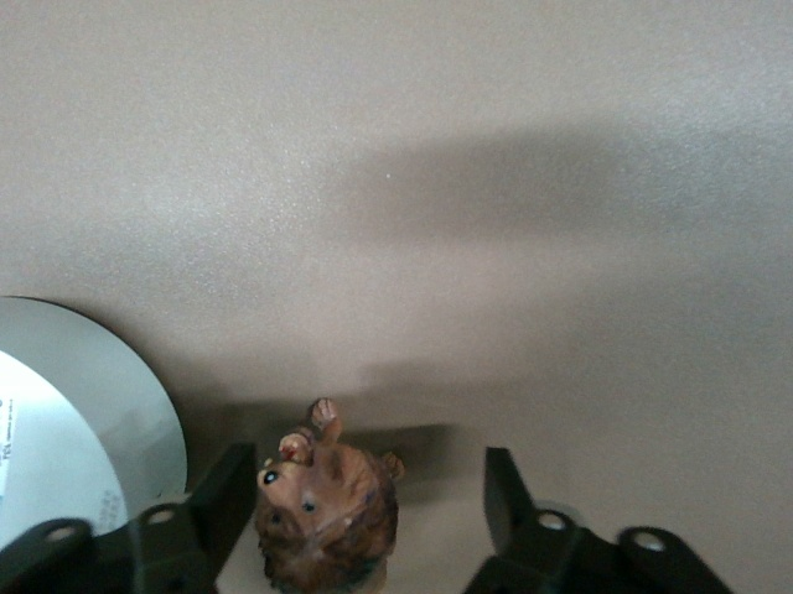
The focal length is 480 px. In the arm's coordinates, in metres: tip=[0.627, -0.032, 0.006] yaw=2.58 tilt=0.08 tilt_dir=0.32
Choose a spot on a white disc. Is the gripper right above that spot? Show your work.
White disc: pixel (76, 420)
Spot straight below the gripper: (371, 476)
Error right in the image ≈ -0.079 m
Error up in the image ≈ 0.034 m
Image right, in the arm's axes = (cos(yaw), sin(yaw)) = (cos(2.58), sin(2.58)) = (-0.846, 0.533)
Image up, in the arm's axes = (-sin(yaw), cos(yaw)) = (-0.533, -0.846)
Move = error right * image right + error up * image up = -0.079 * (-0.846, 0.533) + 0.034 * (-0.533, -0.846) = (0.049, -0.071) m
Goal = tip + move = (0.627, -0.032) + (0.049, -0.071) = (0.676, -0.103) m
Length of the move = sqrt(0.049^2 + (-0.071)^2) = 0.086 m
Lined up (within 0.02 m)? 0.086 >= 0.02, so no
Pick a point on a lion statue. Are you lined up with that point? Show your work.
Lion statue: pixel (328, 514)
Spot straight below the gripper: (371, 476)
Error right in the image ≈ -0.002 m
Error up in the image ≈ 0.024 m (measured in the arm's xy plane; from this camera angle, the point appears below the landing spot)
Image right, in the arm's axes = (cos(yaw), sin(yaw)) = (cos(2.58), sin(2.58)) = (-0.846, 0.533)
Image up, in the arm's axes = (-sin(yaw), cos(yaw)) = (-0.533, -0.846)
Move = error right * image right + error up * image up = -0.002 * (-0.846, 0.533) + 0.024 * (-0.533, -0.846) = (-0.011, -0.021) m
Goal = tip + move = (0.627, -0.032) + (-0.011, -0.021) = (0.616, -0.053) m
Length of the move = sqrt((-0.011)^2 + (-0.021)^2) = 0.024 m
Lined up (within 0.02 m)? 0.024 >= 0.02, so no
